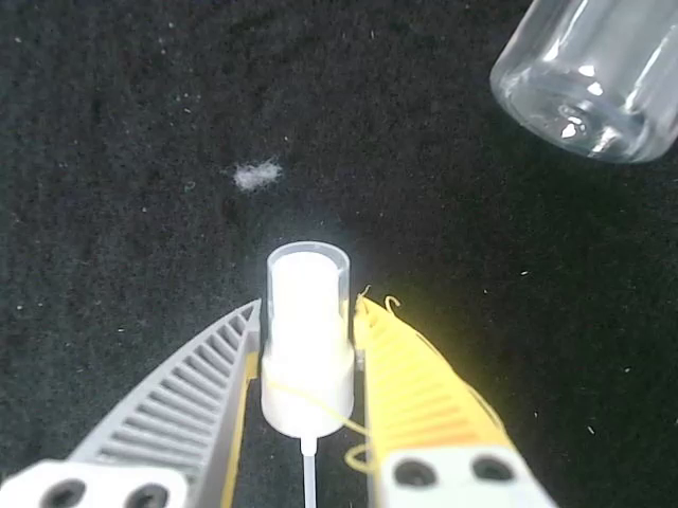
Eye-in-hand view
Relative to the camera, the spot at pixel x=442, y=119 sits at a depth of 13.8 centimetres.
Seen from the camera, the spot at pixel x=42, y=227 lies at a depth of 13.8 centimetres.
The extra depth of the spot at pixel x=641, y=236 over the spot at pixel x=469, y=435 is 5.7 centimetres.
